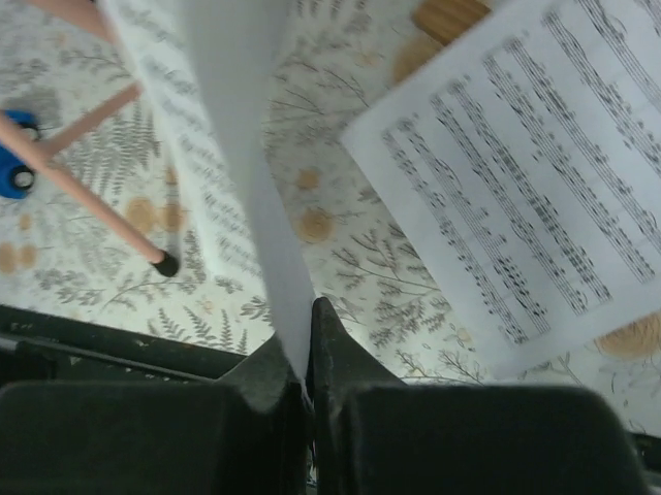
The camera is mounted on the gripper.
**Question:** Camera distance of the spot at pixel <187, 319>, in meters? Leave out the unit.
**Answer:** 0.408

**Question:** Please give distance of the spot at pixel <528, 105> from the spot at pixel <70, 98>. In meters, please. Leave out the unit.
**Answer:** 0.445

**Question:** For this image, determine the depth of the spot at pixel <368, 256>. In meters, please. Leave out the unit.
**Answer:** 0.342

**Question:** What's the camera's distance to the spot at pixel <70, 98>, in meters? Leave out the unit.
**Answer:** 0.465

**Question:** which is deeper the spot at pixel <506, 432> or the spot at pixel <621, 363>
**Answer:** spot at pixel <621, 363>

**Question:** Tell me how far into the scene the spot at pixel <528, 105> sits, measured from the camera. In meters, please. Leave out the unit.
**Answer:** 0.297

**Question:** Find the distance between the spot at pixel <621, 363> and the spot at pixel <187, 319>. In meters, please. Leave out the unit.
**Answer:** 0.338

